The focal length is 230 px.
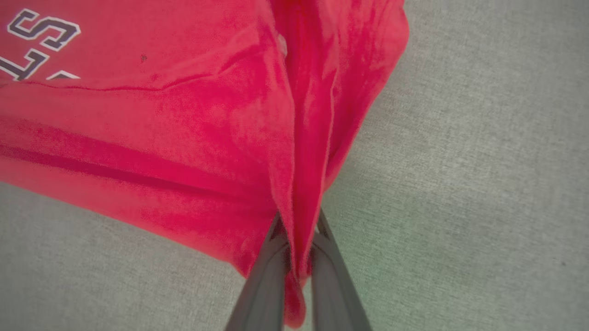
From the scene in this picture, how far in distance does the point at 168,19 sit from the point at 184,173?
9.8 cm

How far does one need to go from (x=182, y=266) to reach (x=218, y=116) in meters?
0.095

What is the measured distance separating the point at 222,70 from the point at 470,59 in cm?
15.5

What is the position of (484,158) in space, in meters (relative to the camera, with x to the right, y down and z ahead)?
(0.112, -0.004, 0.132)

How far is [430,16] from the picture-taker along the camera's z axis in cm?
14.7

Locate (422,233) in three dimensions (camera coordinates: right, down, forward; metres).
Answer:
(0.073, 0.039, 0.129)

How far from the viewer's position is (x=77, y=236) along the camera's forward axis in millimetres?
149

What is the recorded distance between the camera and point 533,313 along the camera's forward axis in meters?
0.121

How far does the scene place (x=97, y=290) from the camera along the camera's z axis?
147 mm

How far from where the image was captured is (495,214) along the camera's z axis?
0.128 metres

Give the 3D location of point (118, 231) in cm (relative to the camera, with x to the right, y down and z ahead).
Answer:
(-11.5, 4.3, 14.5)

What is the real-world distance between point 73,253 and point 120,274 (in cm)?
3.9

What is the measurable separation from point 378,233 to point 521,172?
0.092m

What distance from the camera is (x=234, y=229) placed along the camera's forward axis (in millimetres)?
125

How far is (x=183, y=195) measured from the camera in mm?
127

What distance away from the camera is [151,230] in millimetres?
133

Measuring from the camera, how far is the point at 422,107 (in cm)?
13.8

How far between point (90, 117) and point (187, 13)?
8.9cm
